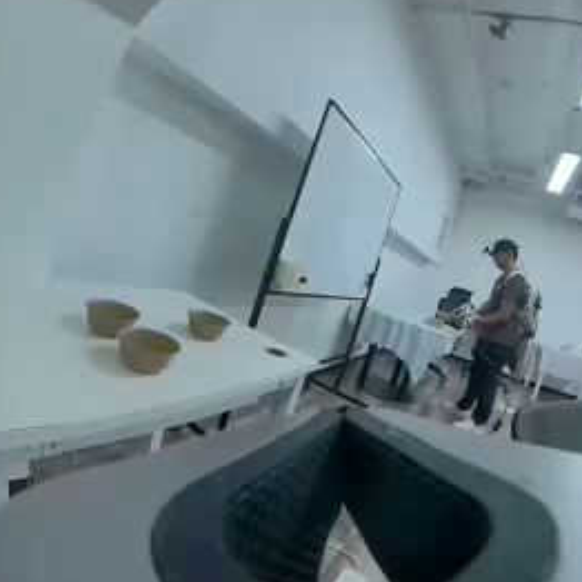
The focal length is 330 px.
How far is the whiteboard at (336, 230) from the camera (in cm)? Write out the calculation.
Actual size ≈ 82.0 cm
Edges: (316, 291), (365, 143)
Size in pixels = √((365 - 316)² + (291 - 143)²) = 156 px
Distance = focal length × actual size / size in pixels = 330 × 82.0 / 156 = 173.5 cm
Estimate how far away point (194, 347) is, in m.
0.708
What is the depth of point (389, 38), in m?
2.012
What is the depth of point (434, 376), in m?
3.739
